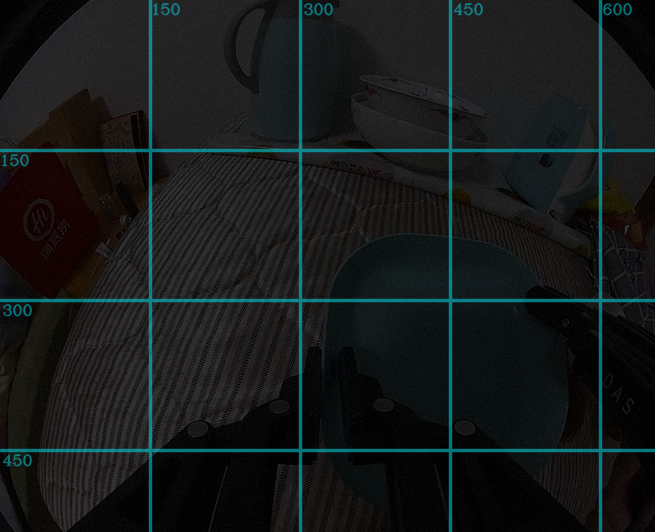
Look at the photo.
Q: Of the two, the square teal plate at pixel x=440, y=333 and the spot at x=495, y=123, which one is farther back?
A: spot at x=495, y=123
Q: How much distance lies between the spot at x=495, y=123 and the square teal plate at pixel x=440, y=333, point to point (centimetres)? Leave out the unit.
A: 44.2
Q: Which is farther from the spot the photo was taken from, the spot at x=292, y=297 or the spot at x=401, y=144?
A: spot at x=401, y=144
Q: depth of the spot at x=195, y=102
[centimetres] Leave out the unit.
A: 42.8
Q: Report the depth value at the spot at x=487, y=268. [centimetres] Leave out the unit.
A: 14.9
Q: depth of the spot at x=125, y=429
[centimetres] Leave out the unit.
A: 12.3
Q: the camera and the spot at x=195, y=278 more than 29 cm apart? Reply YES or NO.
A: NO
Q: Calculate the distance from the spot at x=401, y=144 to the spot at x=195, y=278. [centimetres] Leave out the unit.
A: 25.2
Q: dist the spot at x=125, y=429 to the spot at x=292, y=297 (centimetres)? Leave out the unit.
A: 17.4
